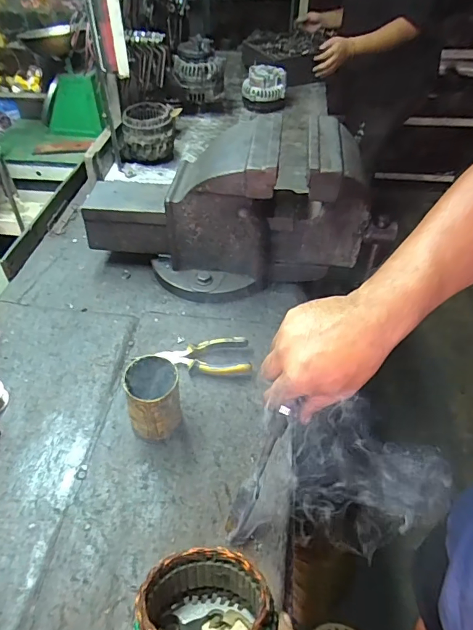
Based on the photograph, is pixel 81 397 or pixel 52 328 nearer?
pixel 81 397

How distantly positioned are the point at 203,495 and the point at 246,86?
4.213ft

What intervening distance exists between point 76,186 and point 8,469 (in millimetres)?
736

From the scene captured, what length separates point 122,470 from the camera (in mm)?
585

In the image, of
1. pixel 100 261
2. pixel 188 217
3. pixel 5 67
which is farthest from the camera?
pixel 5 67

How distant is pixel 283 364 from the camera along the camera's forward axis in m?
0.42

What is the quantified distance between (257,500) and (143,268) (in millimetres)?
552

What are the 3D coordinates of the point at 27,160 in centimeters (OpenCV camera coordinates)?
(-68.6, -50.6, 134.9)

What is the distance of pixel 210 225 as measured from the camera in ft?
2.47

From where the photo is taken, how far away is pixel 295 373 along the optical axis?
407mm

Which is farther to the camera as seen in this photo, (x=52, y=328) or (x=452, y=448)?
(x=452, y=448)

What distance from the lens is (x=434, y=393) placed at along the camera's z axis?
174.3cm

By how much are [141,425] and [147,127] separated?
0.80 meters

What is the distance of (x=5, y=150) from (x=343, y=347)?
140.4 centimetres

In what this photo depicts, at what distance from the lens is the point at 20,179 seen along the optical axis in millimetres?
1406

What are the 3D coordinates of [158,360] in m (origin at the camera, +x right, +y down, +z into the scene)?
(-0.110, 0.063, 0.582)

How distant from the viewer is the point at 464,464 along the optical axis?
1.56m

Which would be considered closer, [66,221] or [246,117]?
[66,221]

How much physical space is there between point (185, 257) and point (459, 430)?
4.461 feet

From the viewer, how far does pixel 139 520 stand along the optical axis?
0.55m

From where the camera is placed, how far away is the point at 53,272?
88.5 cm

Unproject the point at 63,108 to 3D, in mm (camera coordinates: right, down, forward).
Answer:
(-571, -681, 1365)

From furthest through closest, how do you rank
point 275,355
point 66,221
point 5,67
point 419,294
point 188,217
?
point 5,67, point 66,221, point 188,217, point 275,355, point 419,294
